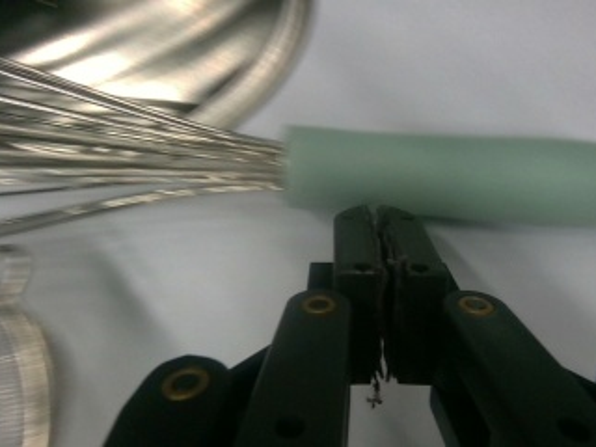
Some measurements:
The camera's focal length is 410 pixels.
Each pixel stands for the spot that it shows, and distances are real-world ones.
**Distance of point (462, 239) relative to point (541, 56)? Tell me briefly.**
roughly 74 millimeters

**Can you measure point (248, 231) to point (84, 382)? Tell me briefly.**
Just about 62 millimeters.

**How far is point (187, 133) from point (568, 298)? Answer in a sentence.**
My estimate is 129 millimeters.

**Tell me whether point (69, 47) is closer to the camera than point (462, 239). (yes/no)**
no

